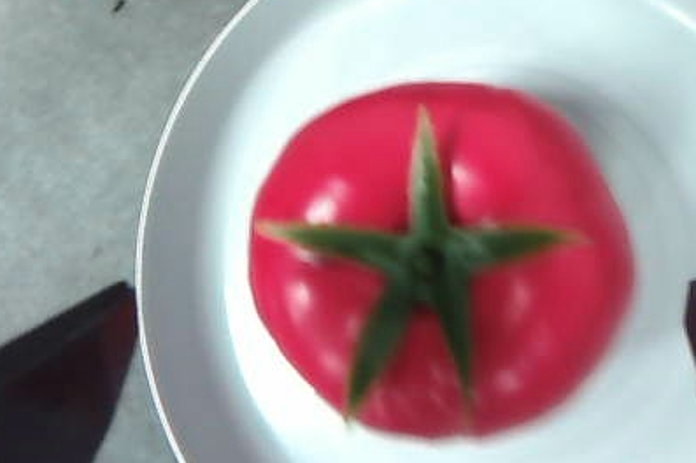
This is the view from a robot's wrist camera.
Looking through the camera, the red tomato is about 0.145 m away.
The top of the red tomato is 0.071 m above the work surface.
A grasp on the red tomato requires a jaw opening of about 0.076 m.
